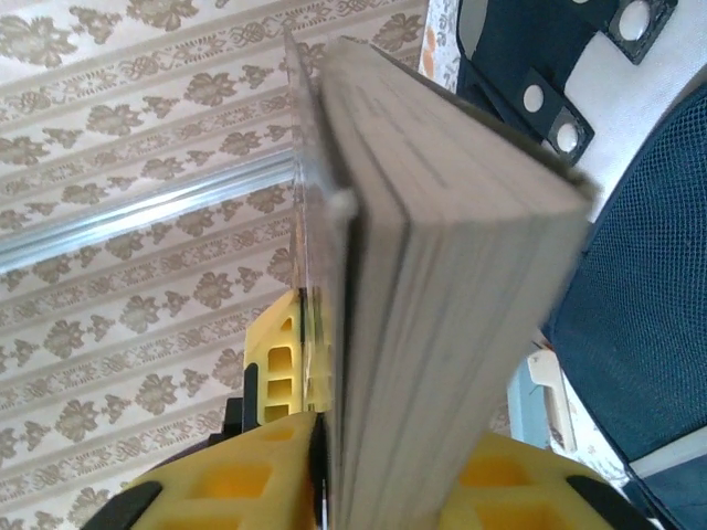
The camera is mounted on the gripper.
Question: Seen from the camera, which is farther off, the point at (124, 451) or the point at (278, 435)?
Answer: point at (124, 451)

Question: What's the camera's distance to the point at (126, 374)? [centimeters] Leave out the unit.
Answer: 72.5

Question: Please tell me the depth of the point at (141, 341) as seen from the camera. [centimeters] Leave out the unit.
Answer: 73.8

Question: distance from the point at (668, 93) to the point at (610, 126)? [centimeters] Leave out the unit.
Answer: 3.3

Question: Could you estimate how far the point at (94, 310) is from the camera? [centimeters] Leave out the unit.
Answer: 75.5

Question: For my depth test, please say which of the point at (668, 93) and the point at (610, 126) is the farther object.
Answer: point at (610, 126)

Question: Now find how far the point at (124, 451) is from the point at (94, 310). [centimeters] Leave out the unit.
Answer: 24.5

